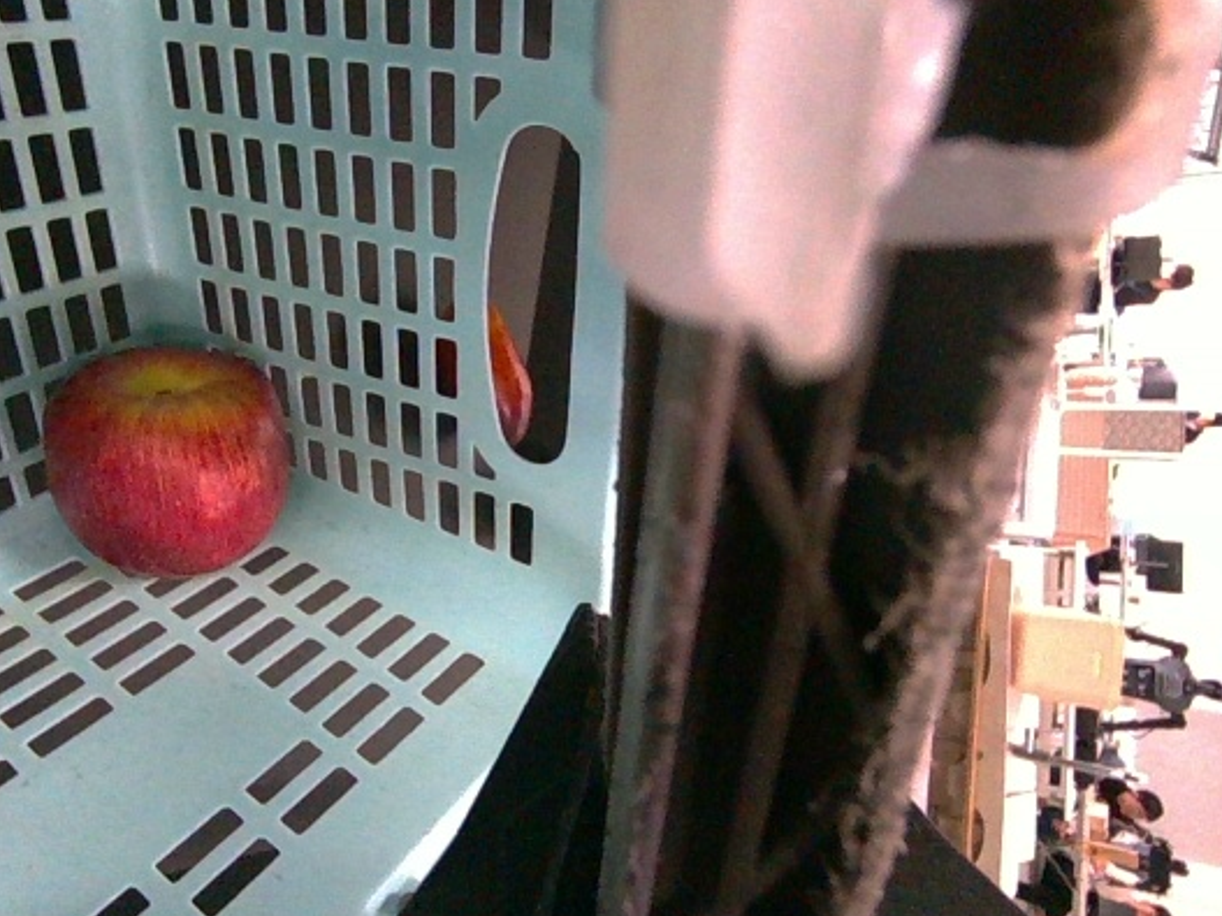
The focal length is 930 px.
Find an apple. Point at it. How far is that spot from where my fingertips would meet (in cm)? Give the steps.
Where the fingertips would meet: at (650, 633), depth ≈ 10.2 cm
Apple: at (165, 439), depth ≈ 28.9 cm
Forward = object depth - fingertip depth = 28.9 - 10.2 = 18.7 cm
Right of the fingertips ≈ -13.5 cm
Down from the fingertips ≈ -2.1 cm
Straight-line distance = sqrt(forward^2 + right^2 + down^2) = sqrt(18.7^2 + (-13.5)^2 + (-2.1)^2) = 23.2 cm
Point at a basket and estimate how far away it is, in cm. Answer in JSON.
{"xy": [274, 119], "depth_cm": 28.1}
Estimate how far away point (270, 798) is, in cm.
25.5
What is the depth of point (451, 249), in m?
0.268
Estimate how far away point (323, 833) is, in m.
0.248
